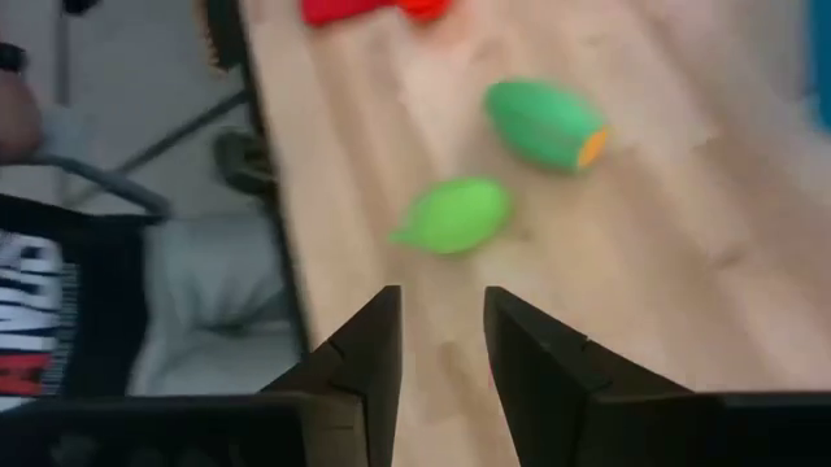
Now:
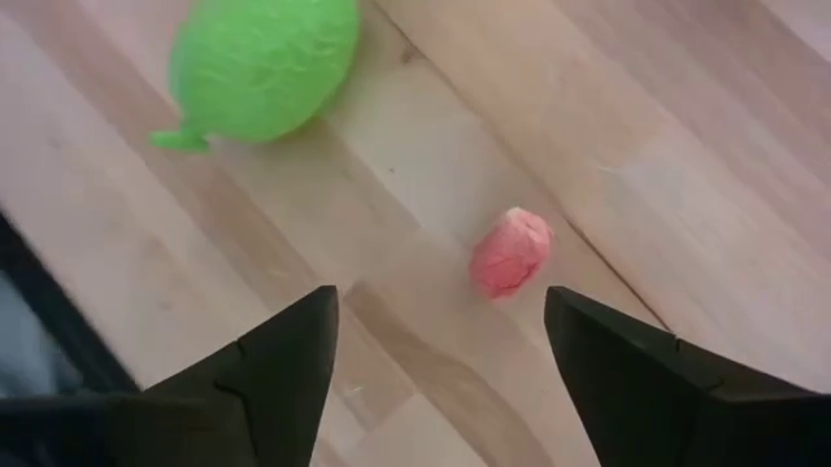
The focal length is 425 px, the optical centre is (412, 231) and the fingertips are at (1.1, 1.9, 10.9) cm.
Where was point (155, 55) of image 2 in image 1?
[404, 196]
